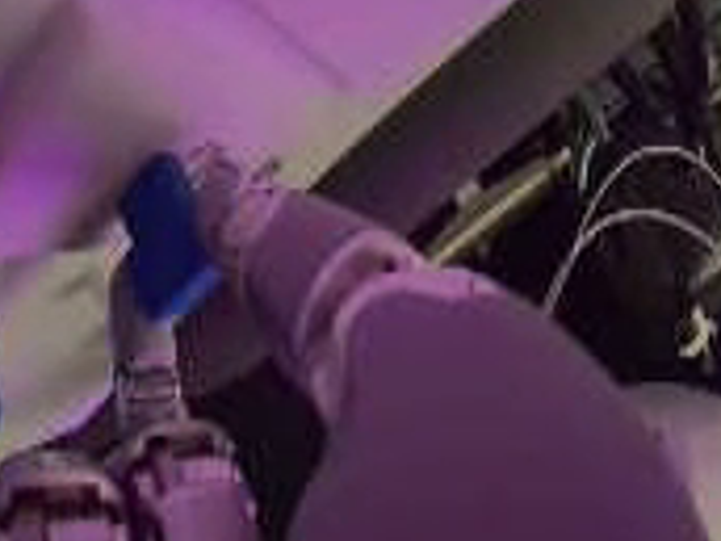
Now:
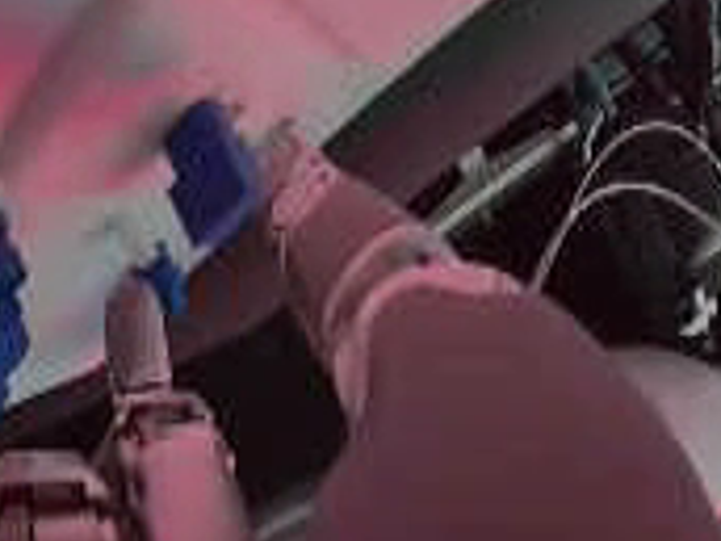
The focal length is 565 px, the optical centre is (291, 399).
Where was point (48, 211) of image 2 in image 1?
[6, 271]
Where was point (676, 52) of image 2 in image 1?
[673, 73]
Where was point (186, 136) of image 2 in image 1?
[158, 180]
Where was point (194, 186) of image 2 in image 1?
[171, 232]
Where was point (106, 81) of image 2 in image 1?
[61, 125]
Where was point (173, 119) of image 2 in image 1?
[143, 162]
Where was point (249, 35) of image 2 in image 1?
[226, 67]
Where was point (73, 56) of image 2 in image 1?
[18, 98]
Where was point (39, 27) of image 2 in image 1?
out of view
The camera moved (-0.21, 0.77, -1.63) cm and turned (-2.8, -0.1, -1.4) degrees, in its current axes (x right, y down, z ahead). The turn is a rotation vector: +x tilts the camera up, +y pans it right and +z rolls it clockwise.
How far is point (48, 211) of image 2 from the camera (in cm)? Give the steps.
Same point in image 1: (6, 271)
Lens distortion: too large to triangulate
Depth by eye ~ 15.0 cm
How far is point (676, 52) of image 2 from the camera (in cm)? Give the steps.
Same point in image 1: (673, 73)
Lens distortion: too large to triangulate
Depth by eye ~ 54.2 cm
